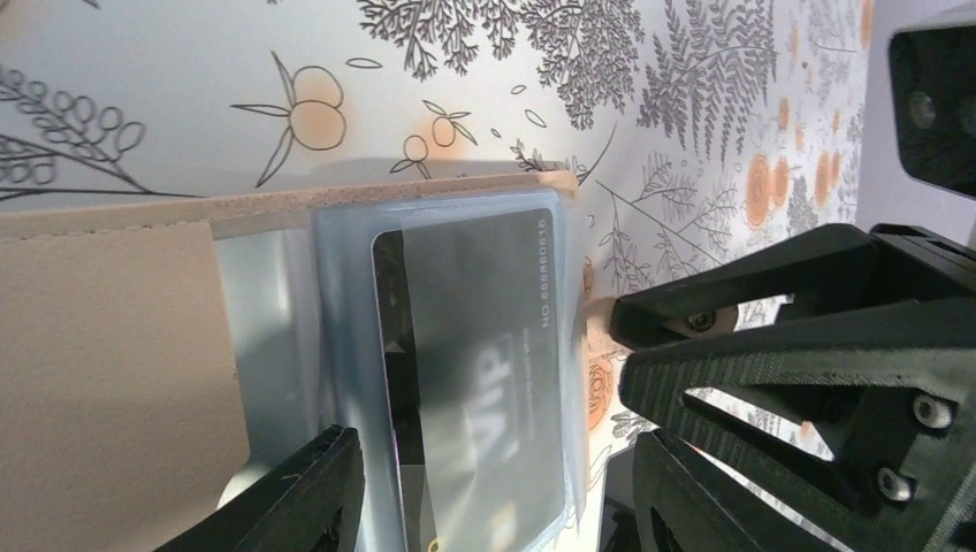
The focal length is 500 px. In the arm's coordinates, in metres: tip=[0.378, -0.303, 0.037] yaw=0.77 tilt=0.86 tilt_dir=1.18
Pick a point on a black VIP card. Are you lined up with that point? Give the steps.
Black VIP card: at (465, 273)
Going straight down, the gripper lands at: (449, 432)
Gap right in the picture ≈ 0.006 m
Gap up in the picture ≈ 0.033 m
Picture right, in the arm's axes = (cos(yaw), sin(yaw)) = (cos(0.77), sin(0.77)) = (0.718, 0.696)
Picture up, in the arm's axes = (-sin(yaw), cos(yaw)) = (-0.696, 0.718)
Move = gap right × picture right + gap up × picture up = 0.006 × (0.718, 0.696) + 0.033 × (-0.696, 0.718) = (-0.019, 0.028) m
Goal = tip + move = (0.378, -0.303) + (-0.019, 0.028) = (0.359, -0.275) m
Length of the move = √((-0.019)² + 0.028²) = 0.034 m
Lined up (within 0.02 m)? 0.034 ≥ 0.02, so no
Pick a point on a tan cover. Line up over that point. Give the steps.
Tan cover: at (123, 437)
Going straight down, the gripper lands at: (449, 432)
Gap right in the picture ≈ -0.054 m
Gap up in the picture ≈ 0.015 m
Picture right, in the arm's axes = (cos(yaw), sin(yaw)) = (cos(0.77), sin(0.77)) = (0.718, 0.696)
Picture up, in the arm's axes = (-sin(yaw), cos(yaw)) = (-0.696, 0.718)
Move = gap right × picture right + gap up × picture up = -0.054 × (0.718, 0.696) + 0.015 × (-0.696, 0.718) = (-0.049, -0.027) m
Goal = tip + move = (0.378, -0.303) + (-0.049, -0.027) = (0.329, -0.330) m
Length of the move = √((-0.049)² + (-0.027)²) = 0.056 m
Lined up to begin with (within 0.02 m)? 0.056 ≥ 0.02, so no
